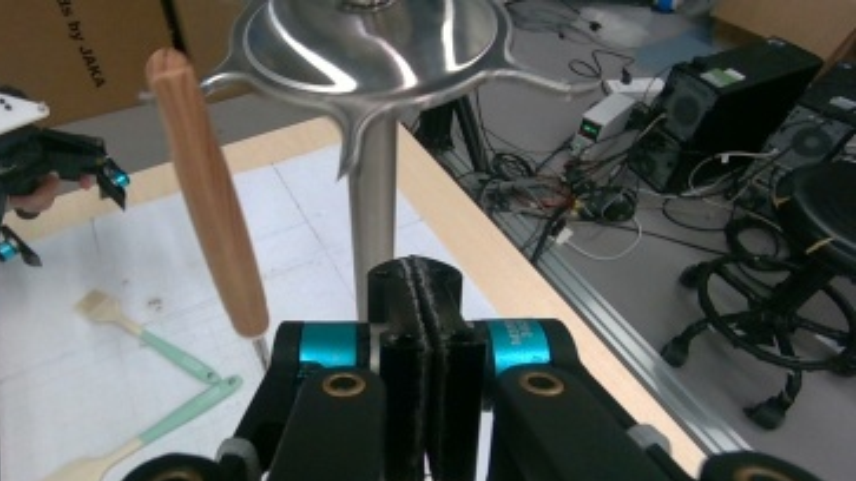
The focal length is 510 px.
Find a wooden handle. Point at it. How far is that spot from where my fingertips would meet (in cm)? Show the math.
Where the fingertips would meet: pixel (397, 312), depth ≈ 11.2 cm
Wooden handle: pixel (173, 83), depth ≈ 13.4 cm
Ahead = object depth - fingertip depth = 13.4 - 11.2 = 2.2 cm
Right of the fingertips ≈ -5.7 cm
Down from the fingertips ≈ -5.9 cm
Total distance = √(ahead² + right² + down²) = √(2.2² + (-5.7)² + (-5.9)²) = 8.5 cm
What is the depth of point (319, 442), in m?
0.059
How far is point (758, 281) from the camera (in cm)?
133.6
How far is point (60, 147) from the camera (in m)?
0.478
